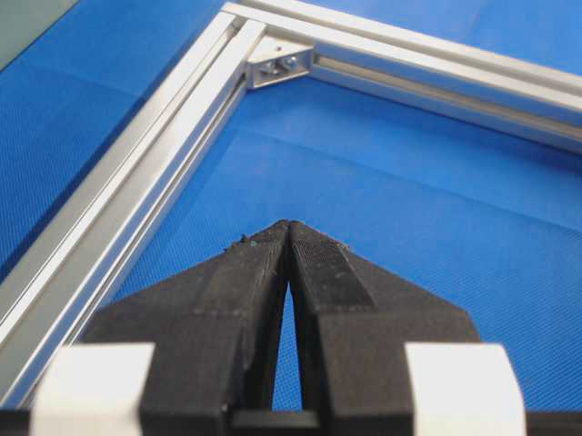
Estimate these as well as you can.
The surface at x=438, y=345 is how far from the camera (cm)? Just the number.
6.9
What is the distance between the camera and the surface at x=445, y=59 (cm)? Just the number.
32.2
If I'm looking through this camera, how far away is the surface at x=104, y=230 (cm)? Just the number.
23.6
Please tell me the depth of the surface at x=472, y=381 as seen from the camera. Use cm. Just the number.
6.4
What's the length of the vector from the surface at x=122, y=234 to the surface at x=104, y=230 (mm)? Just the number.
8
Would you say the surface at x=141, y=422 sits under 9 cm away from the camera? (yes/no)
Yes
